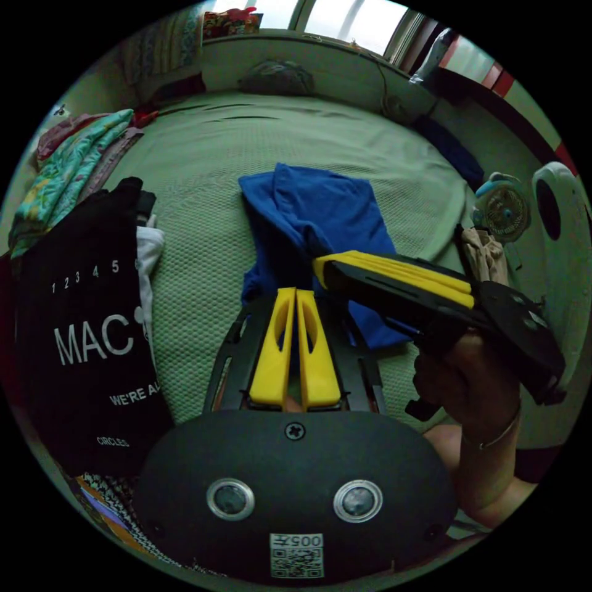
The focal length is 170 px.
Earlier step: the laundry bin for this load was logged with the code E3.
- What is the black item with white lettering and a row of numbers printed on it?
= A black printed garment
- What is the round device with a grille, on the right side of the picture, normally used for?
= Blowing air to cool people
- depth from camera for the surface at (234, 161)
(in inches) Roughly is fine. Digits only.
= 11
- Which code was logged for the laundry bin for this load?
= E3
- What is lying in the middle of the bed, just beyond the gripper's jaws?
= It is a folded blue piece of clothing.
